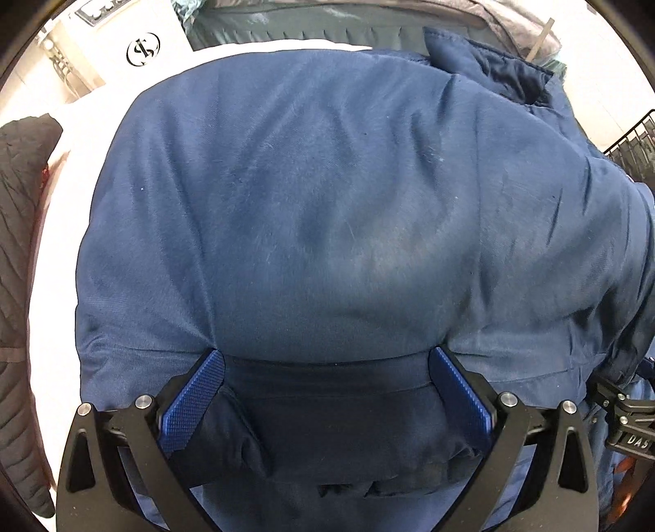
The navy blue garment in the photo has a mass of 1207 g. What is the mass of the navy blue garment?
1207 g

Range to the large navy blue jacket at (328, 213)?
Somewhere near 0.107 m.

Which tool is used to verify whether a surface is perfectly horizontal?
A spirit level

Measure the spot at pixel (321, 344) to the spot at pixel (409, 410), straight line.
About 0.053 m, straight-line.

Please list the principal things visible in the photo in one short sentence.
The photo shows a navy blue jacket, two black gripper jaws with blue textured pads, a dark quilted item at the left, and other fabric at the top.

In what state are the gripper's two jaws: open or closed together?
Open, spaced apart

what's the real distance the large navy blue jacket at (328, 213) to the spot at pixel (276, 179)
They're about 0.031 m apart.

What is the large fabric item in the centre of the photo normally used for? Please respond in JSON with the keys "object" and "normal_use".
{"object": "jacket", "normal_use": "worn over the upper body for warmth and protection from the weather"}

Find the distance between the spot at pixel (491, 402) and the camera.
That's 0.063 m.

